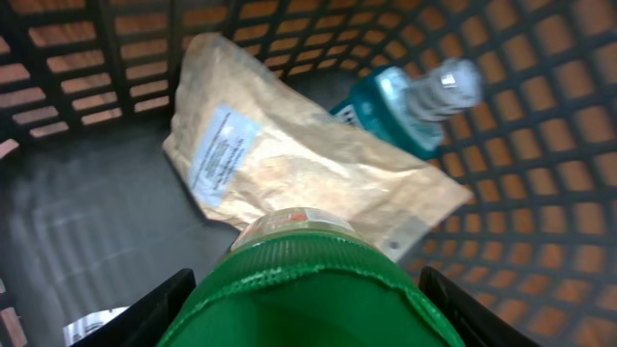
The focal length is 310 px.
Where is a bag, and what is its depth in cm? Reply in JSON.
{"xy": [289, 164], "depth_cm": 22.6}
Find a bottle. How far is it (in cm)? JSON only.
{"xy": [410, 101], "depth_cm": 21.0}
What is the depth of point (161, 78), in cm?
22.4
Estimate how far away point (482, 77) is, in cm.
26.9
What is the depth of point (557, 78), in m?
0.228
